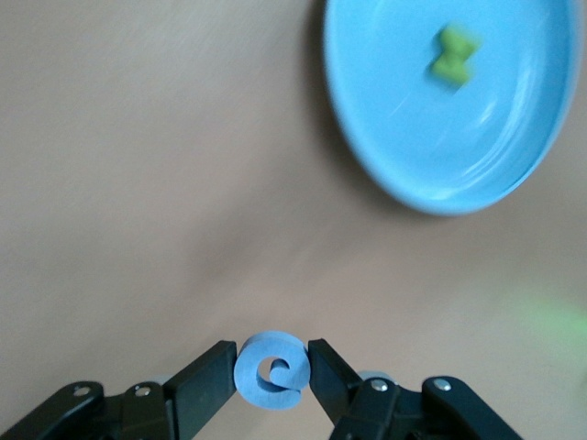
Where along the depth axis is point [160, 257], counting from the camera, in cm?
19.6 centimetres.
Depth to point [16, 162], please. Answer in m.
0.166 metres.
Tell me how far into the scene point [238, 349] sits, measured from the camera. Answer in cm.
22.1 centimetres.
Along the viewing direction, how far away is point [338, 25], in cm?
19.3 centimetres.
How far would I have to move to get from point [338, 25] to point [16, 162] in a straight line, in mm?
177 millimetres.
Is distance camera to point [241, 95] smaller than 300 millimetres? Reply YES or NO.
YES.
